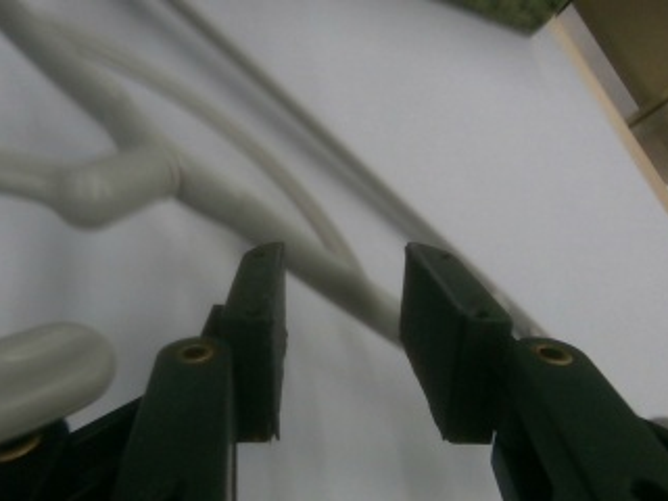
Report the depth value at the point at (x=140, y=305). 13.1 cm.
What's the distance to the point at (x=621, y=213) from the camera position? 31.3 cm.
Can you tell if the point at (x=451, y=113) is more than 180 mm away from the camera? Yes.
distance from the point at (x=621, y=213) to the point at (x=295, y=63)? 23.7 cm.
